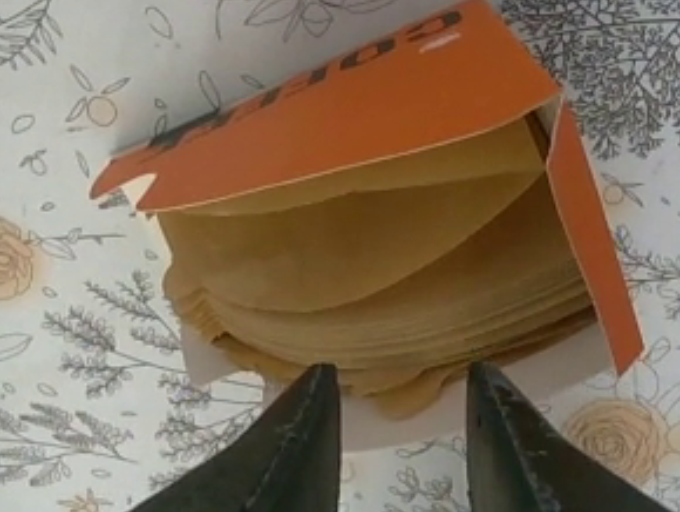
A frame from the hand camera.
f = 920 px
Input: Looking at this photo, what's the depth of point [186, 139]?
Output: 25.8 centimetres
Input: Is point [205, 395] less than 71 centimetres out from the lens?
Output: Yes
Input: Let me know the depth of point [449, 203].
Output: 17.9 centimetres
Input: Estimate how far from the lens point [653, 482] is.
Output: 32.6 centimetres
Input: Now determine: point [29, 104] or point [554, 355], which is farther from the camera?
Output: Point [29, 104]
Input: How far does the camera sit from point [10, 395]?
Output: 32.9 centimetres
